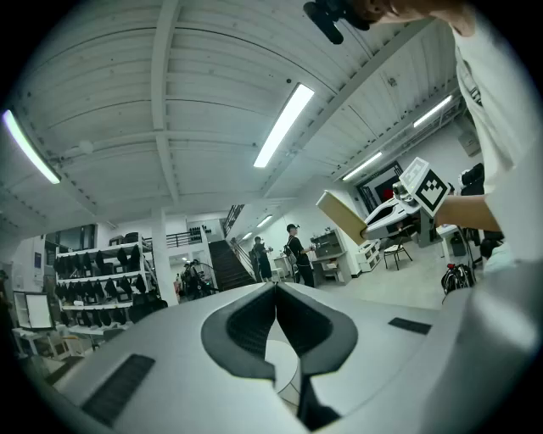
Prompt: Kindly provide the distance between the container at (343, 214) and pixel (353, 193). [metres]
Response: 4.718

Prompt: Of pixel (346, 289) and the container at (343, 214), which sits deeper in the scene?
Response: pixel (346, 289)

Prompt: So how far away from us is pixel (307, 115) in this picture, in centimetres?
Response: 156.3

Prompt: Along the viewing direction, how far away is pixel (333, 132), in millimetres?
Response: 1989

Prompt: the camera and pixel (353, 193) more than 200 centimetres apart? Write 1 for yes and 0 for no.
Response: 1

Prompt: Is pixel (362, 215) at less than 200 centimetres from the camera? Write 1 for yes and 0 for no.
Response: 0

